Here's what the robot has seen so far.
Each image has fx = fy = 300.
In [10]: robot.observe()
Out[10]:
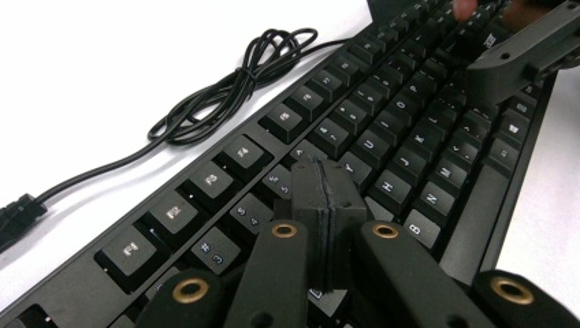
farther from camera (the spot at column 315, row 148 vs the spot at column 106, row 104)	the spot at column 106, row 104
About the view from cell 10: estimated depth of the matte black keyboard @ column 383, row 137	5.9 inches
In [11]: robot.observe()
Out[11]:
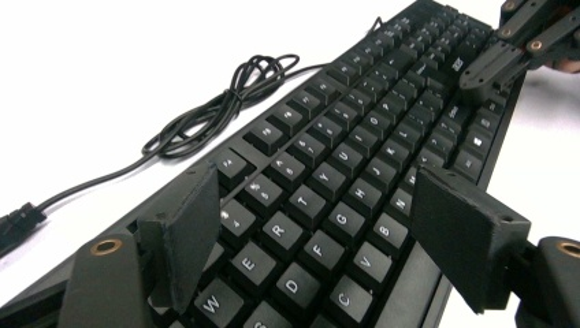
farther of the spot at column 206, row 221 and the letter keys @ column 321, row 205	the letter keys @ column 321, row 205
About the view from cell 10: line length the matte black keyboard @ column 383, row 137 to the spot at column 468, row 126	2.2 inches
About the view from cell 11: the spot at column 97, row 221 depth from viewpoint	5.5 inches
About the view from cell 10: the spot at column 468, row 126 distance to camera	6.5 inches
